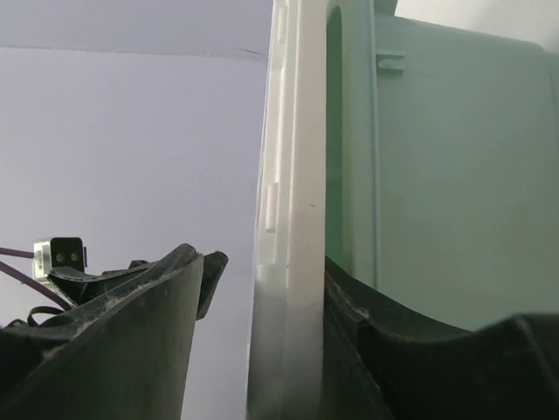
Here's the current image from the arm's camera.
Give me the depth of the spot at pixel (x=408, y=241). I need it in mm.
=> 147 mm.
Give me the depth of the spot at pixel (x=278, y=344). I need it in mm.
=> 91 mm.
Give me the depth of the spot at pixel (x=205, y=289). I need it in mm.
=> 373 mm.
Give me the depth of the spot at pixel (x=404, y=139). I need it in mm.
=> 157 mm.
